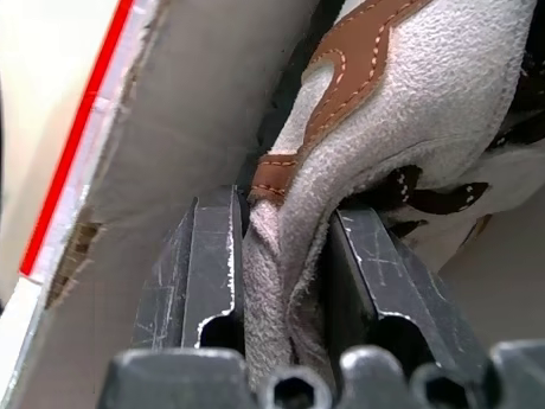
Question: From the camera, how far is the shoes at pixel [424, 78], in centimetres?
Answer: 7.6cm

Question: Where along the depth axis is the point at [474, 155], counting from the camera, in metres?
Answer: 0.081m

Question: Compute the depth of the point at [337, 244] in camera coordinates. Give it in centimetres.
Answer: 7.4cm

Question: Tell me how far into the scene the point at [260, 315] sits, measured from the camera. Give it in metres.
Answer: 0.076m

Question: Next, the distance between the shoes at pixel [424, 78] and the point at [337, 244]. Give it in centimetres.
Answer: 3.0cm

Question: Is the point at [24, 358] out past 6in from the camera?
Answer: no

